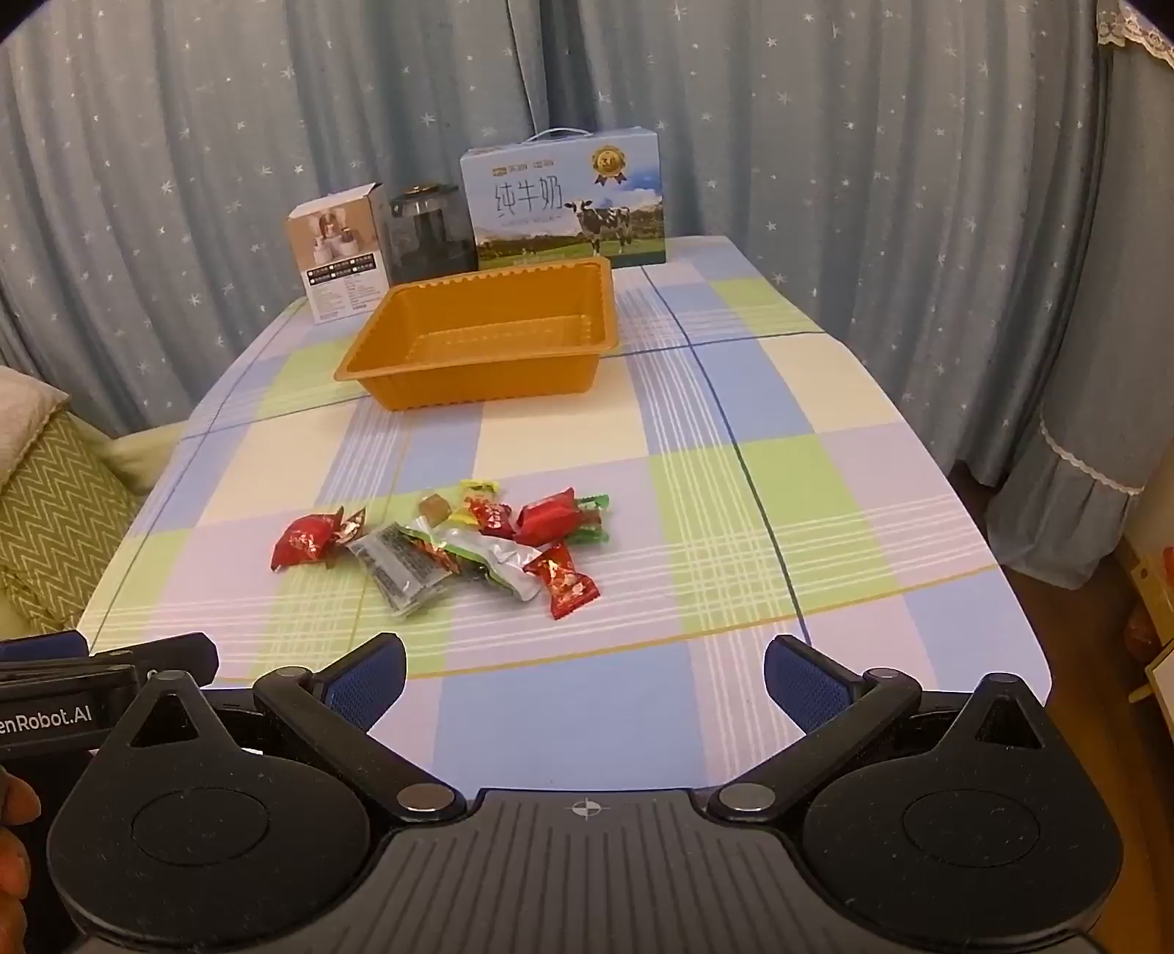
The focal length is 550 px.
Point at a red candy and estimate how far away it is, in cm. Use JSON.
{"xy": [572, 588], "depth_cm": 34.6}
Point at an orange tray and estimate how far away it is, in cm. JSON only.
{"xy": [523, 329], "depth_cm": 62.4}
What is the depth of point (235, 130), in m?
0.67
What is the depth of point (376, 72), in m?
0.67
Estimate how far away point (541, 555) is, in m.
0.36
